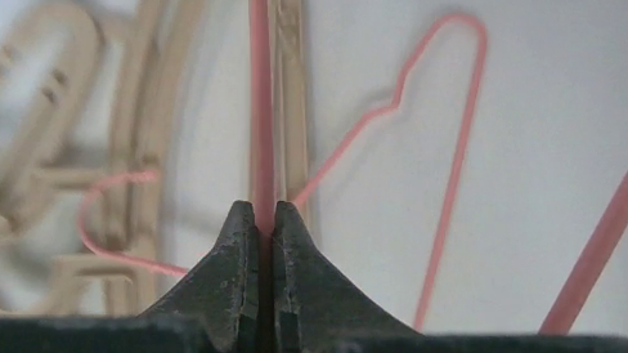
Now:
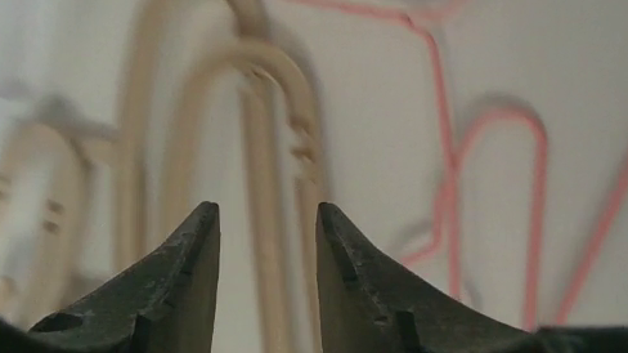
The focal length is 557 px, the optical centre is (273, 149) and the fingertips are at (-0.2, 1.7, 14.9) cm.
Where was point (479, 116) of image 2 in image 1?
[437, 22]
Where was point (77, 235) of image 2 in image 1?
[79, 104]
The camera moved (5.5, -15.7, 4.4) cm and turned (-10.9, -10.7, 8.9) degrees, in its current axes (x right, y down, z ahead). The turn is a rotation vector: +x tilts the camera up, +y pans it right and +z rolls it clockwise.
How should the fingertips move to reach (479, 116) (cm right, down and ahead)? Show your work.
Same point in image 1: (437, 22)
Lens distortion: small
Corrected for the turn = (437, 22) rotated by (10.9, 10.7, -8.9) degrees = (540, -148)
Shift in y = -148 − 116 = -264 px
Pixels from centre = -148 − 149 = -297 px
Depth = (focal length × move down − pixels from centre × move ahead) ÷ shift = (557 × (-15.7) − (-297) × 4.4) ÷ (-264) = (-8744.9 − (-1306.8)) ÷ (-264) = -7438.1 ÷ (-264) = 28.2 cm
Right of the camera = (x − centre x) × depth ÷ focal length = (479 − 273) × 28.2 ÷ 557 = 10.4 cm
Down from the camera = (y − centre y) × depth ÷ focal length = (116 − 149) × 28.2 ÷ 557 = -1.7 cm
Offset = (right, down, depth) − fingertips = (10.4, -1.7, 28.2) − (-0.2, 1.7, 14.9) = (10.6, -3.4, 13.3) cm
Would closing now pinch that exact spot? no
